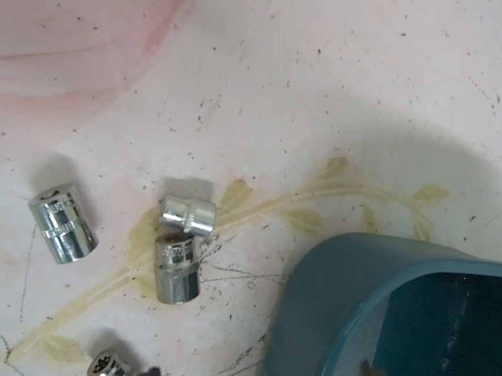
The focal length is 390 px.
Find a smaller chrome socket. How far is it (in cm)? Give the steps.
Pixel: (192, 215)
Opposite edges: (161, 209), (215, 221)
Size in the image = sqrt((215 - 161)**2 + (221 - 209)**2) = 55 px
Actual size ~ 2.4 cm
Depth = focal length * actual size / size in the image = 390 * 2.4 / 55 = 17.0 cm
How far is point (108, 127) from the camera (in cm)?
16.6
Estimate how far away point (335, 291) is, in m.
0.168
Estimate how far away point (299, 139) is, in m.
0.201
